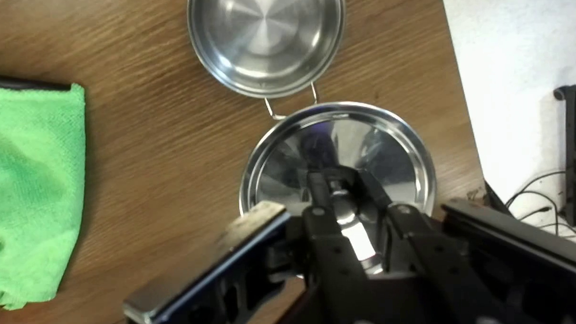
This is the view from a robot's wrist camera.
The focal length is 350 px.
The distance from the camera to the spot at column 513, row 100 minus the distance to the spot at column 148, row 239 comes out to 72.9 cm.
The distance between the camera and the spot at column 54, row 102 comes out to 23.7 cm.
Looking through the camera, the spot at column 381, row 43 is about 26.2 cm away.
